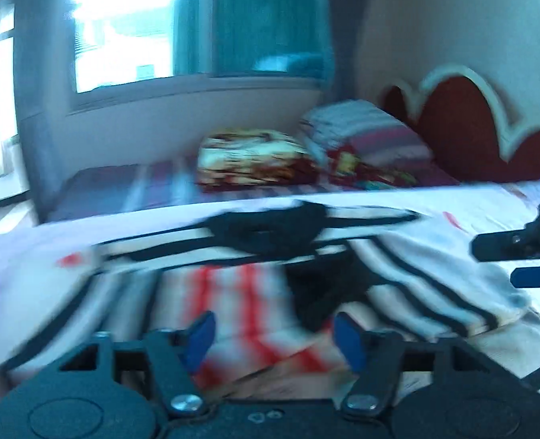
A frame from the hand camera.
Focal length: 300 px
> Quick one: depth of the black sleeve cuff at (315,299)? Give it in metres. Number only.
0.221
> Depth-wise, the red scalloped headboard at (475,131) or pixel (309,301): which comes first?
pixel (309,301)
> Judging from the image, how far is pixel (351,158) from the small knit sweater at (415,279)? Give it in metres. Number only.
1.101
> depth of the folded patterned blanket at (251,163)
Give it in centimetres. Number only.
118.2
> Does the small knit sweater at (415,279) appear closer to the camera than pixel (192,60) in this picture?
Yep.
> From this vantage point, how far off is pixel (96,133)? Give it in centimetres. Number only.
151.3
